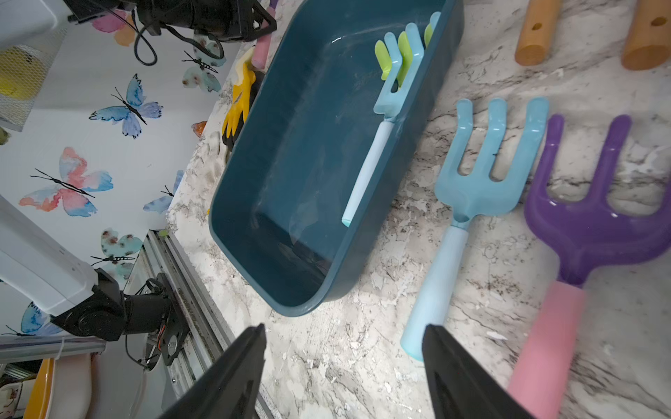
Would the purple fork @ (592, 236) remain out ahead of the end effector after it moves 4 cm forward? yes
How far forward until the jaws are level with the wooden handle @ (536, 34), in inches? 6 in
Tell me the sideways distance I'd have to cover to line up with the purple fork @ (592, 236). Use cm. right 16 cm
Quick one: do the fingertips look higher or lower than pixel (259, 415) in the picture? higher
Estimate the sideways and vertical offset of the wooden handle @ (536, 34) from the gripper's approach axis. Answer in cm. right 16 cm, up 12 cm
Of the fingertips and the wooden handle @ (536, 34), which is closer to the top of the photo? the wooden handle @ (536, 34)
